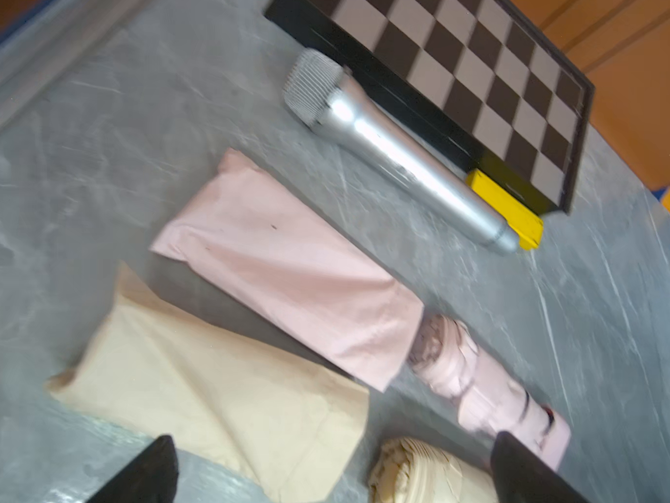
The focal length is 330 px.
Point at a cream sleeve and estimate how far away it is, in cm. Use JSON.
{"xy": [213, 383], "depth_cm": 18.2}
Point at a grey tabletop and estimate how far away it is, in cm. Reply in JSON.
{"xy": [6, 232], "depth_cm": 18.9}
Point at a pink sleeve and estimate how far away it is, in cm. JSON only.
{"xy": [284, 272], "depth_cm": 22.5}
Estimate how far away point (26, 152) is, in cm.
19.8
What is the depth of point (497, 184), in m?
0.314
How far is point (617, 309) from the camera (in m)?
0.377
